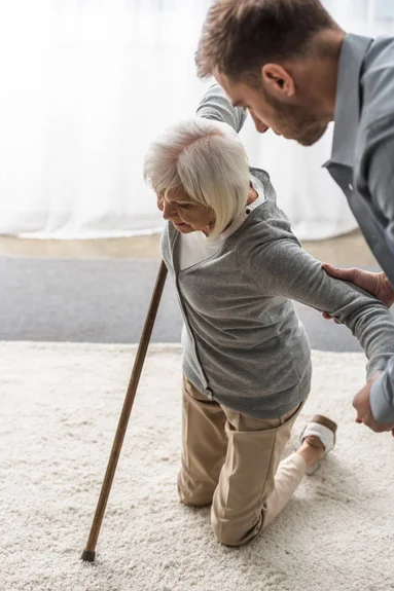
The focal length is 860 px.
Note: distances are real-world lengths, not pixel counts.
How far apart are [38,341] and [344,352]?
3.55 ft

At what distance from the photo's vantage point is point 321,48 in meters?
1.34

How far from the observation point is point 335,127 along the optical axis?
4.47 ft

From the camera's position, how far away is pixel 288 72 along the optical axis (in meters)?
1.34

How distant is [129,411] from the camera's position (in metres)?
2.05

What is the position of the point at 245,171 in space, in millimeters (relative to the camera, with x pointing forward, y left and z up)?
(1722, -97, 250)

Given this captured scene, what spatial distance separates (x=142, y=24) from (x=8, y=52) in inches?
23.1

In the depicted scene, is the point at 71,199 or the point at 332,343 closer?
the point at 332,343

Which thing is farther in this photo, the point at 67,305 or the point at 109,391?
the point at 67,305

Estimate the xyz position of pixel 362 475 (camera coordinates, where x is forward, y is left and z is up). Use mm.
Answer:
(2420, -467, -507)

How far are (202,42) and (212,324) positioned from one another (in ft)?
2.32

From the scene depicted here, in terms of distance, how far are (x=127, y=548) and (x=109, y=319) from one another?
1.22 metres

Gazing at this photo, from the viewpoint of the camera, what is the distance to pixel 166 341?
3085 millimetres

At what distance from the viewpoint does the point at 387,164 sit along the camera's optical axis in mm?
1223

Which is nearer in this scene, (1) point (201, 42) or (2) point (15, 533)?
(1) point (201, 42)

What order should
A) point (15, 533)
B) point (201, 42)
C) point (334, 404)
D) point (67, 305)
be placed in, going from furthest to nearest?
point (67, 305) > point (334, 404) > point (15, 533) > point (201, 42)

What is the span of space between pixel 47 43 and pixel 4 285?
1069 mm

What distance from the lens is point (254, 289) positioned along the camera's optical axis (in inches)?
70.6

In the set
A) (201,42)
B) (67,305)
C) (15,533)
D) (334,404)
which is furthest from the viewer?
(67,305)

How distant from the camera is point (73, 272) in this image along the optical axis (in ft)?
11.6

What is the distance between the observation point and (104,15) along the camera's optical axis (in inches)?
142

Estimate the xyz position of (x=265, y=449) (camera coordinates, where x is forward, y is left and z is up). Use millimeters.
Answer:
(2051, -165, -369)

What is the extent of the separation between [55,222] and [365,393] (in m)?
2.54
